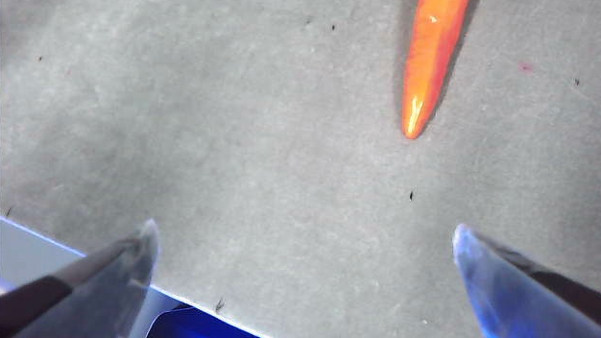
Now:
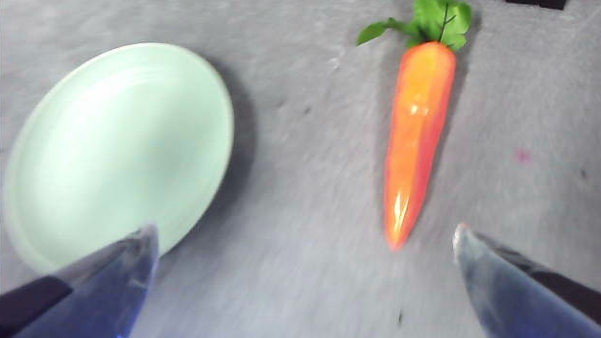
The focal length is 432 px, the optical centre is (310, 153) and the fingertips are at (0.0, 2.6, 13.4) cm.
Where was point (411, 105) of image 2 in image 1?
[431, 17]
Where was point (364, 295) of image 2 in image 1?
[380, 178]
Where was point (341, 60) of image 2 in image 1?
out of view
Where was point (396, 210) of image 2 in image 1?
[412, 107]
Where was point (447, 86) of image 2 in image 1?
[464, 3]
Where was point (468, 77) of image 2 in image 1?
[481, 0]
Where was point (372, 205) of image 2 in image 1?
[391, 106]
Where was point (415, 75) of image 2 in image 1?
out of view
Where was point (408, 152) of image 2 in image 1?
[426, 57]
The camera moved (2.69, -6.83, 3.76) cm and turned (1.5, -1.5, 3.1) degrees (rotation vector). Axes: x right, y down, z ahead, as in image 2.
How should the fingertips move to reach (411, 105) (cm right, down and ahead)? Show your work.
Same point in image 1: (431, 17)
Lens distortion: small
Corrected for the turn = (431, 17) rotated by (-1.5, 1.5, -3.1) degrees = (435, 22)
Disparity in y = 22 - 105 = -83 px
Pixels from centre = 22 - 153 = -131 px
Depth = (focal length · move down - pixels from centre · move ahead) / disparity = (432 · (-6.83) - (-131) · 3.76) / (-83) = (-2950.56 - (-492.56)) / (-83) = -2458 / (-83) = 29.6 cm
Right of the camera = (x - centre x) · depth / focal length = (411 - 310) · 29.6 / 432 = 6.9 cm
Down from the camera = (y - centre y) · depth / focal length = (105 - 153) · 29.6 / 432 = -3.3 cm
From the fingertips = (right, down, depth) - fingertips = (6.9, -3.3, 29.6) - (0.0, 2.6, 13.4) = (6.9, -5.9, 16.2) cm
Between the fingers? no
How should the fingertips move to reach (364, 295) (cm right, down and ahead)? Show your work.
Same point in image 1: (380, 178)
Lens distortion: small
Corrected for the turn = (380, 178) rotated by (-1.5, 1.5, -3.1) degrees = (393, 185)
Disparity in y = 185 - 295 = -110 px
Pixels from centre = 185 - 153 = 32 px
Depth = (focal length · move down - pixels from centre · move ahead) / disparity = (432 · (-6.83) - 32 · 3.76) / (-110) = (-2950.56 - 120.32) / (-110) = -3070.88 / (-110) = 27.9 cm
Right of the camera = (x - centre x) · depth / focal length = (364 - 310) · 27.9 / 432 = 3.5 cm
Down from the camera = (y - centre y) · depth / focal length = (295 - 153) · 27.9 / 432 = 9.2 cm
From the fingertips = (right, down, depth) - fingertips = (3.5, 9.2, 27.9) - (0.0, 2.6, 13.4) = (3.5, 6.6, 14.5) cm
Between the fingers? no
